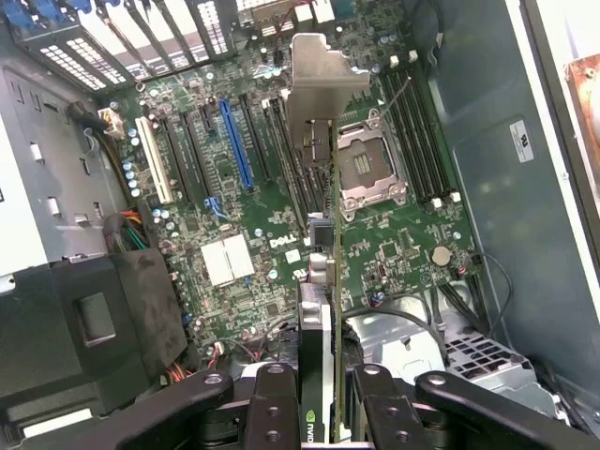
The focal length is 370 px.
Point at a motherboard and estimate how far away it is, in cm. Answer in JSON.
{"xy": [226, 194], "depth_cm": 37.2}
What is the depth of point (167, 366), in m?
0.291
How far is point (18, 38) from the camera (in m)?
0.258
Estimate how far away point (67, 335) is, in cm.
22.3
